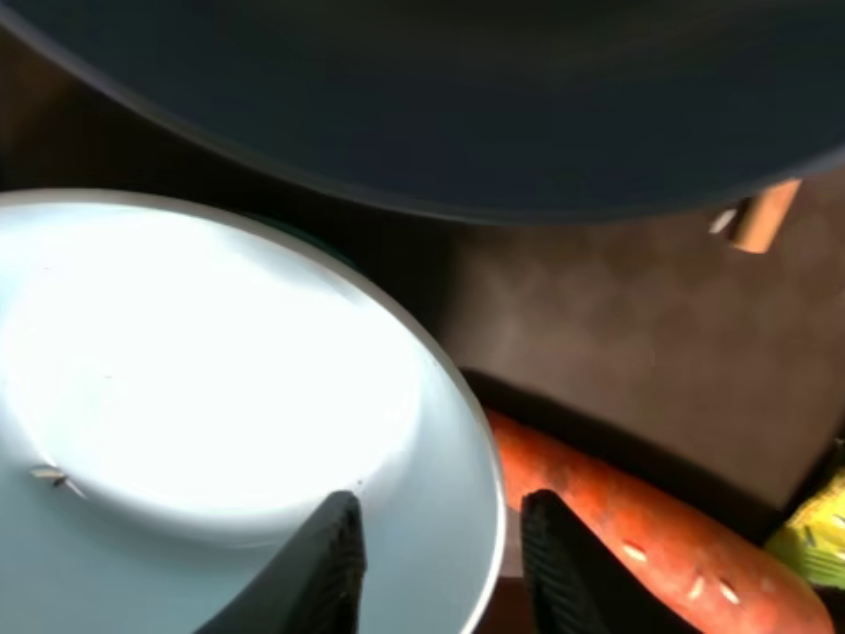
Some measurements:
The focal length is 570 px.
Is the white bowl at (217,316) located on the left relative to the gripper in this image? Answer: Yes
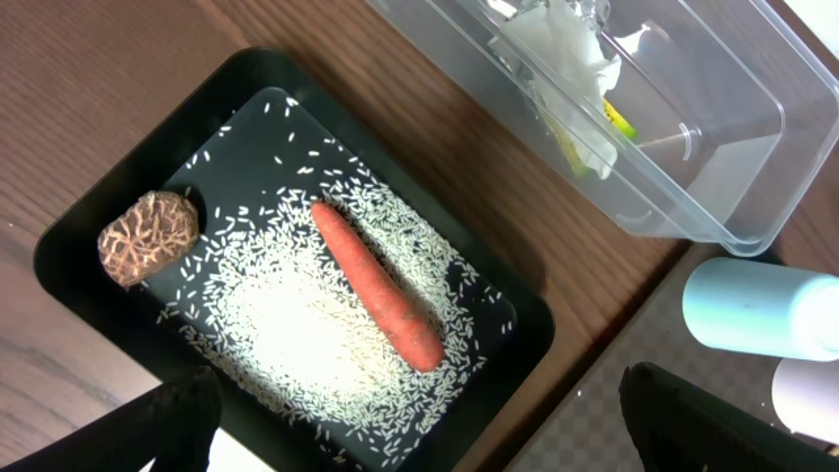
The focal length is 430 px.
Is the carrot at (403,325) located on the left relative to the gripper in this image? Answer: Yes
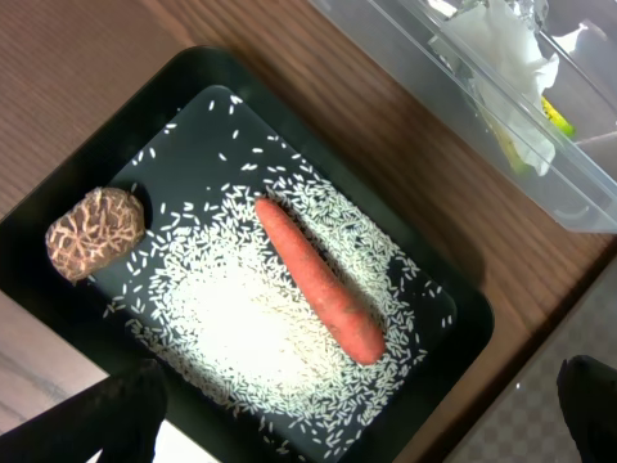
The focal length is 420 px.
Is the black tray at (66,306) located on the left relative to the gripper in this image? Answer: Yes
